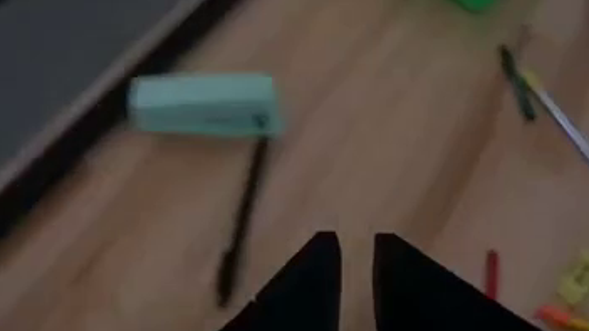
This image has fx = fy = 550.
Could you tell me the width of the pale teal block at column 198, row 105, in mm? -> roughly 49 millimetres
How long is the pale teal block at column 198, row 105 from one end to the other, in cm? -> roughly 11.7 centimetres
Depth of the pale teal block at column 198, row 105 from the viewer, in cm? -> roughly 42.1 centimetres
